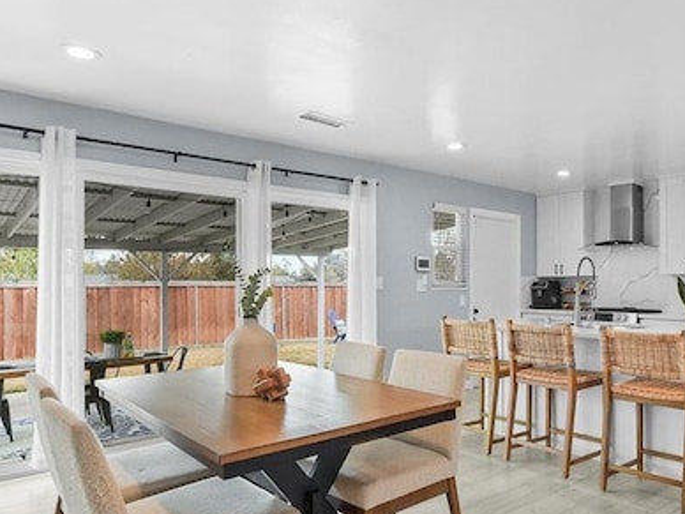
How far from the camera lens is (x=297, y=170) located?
16.9 ft

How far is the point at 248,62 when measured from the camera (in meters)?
3.29

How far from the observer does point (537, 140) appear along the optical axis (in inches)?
182

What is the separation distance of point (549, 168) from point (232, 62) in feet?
11.7

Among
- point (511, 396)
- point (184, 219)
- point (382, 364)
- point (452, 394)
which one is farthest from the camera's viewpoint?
point (184, 219)

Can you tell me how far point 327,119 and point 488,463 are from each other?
2686 millimetres

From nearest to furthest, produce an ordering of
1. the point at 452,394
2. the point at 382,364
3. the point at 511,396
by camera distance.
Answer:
the point at 452,394 < the point at 382,364 < the point at 511,396

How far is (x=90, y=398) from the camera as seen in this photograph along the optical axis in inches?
190

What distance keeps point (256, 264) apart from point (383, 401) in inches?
108

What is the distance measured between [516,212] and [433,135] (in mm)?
2763

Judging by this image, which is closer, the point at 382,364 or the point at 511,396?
the point at 382,364

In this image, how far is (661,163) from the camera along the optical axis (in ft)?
17.0

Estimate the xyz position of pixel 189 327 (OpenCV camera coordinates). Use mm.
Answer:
(-1362, 650, 5392)

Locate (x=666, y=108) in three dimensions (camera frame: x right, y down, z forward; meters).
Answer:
(2.20, -1.01, 3.66)

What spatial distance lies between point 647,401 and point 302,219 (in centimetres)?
357

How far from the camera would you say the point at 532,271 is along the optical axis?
705cm

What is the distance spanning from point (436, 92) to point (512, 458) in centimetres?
249

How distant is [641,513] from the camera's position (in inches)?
108

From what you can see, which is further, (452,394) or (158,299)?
(158,299)

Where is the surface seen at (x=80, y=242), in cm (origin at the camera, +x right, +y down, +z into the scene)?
(-173, -9, 410)

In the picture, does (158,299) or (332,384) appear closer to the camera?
(332,384)

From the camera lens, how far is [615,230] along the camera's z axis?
6.14 meters

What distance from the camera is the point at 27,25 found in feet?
9.67
